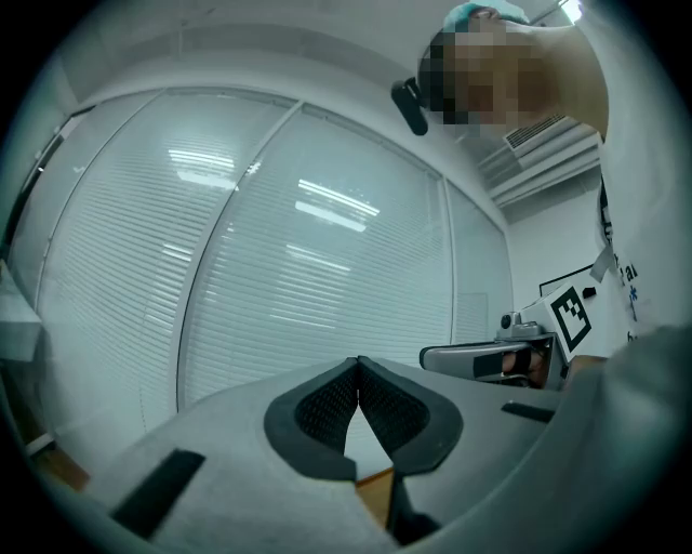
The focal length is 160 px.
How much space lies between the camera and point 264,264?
47.9 centimetres

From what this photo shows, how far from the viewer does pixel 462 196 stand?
1087 millimetres

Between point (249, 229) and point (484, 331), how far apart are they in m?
1.368

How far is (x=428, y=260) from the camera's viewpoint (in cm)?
76.3

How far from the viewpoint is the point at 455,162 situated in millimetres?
1198

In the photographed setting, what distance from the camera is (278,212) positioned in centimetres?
52.5

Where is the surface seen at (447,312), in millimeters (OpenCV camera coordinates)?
(479, 176, 743)

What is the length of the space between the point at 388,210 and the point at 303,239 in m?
0.431

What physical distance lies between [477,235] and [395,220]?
82.1 cm

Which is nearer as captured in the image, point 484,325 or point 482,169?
point 484,325

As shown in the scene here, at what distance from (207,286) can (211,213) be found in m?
0.238

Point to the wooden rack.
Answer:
(375, 490)

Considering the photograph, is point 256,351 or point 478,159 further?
point 478,159

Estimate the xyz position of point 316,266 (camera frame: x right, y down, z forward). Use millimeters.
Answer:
(-120, -36, 546)

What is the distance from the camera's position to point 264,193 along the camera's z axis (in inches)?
20.20

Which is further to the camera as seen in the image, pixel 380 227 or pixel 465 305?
pixel 465 305

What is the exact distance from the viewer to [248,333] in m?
0.425

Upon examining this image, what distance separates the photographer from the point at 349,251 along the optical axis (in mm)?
606
